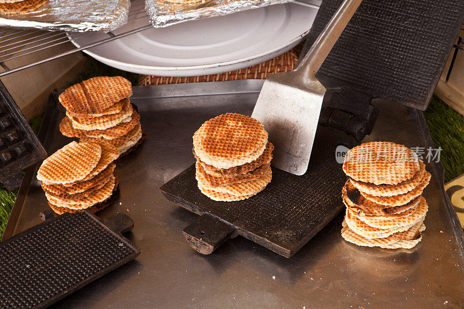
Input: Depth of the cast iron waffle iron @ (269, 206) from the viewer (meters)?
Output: 0.817 m
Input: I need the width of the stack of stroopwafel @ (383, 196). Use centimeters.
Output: 8.8 cm
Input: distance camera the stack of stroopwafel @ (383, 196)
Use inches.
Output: 29.1 in
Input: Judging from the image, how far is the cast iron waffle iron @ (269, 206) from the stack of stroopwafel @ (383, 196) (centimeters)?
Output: 14.4 cm
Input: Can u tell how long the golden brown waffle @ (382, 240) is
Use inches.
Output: 3.5 in
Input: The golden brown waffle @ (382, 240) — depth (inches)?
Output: 30.7 in
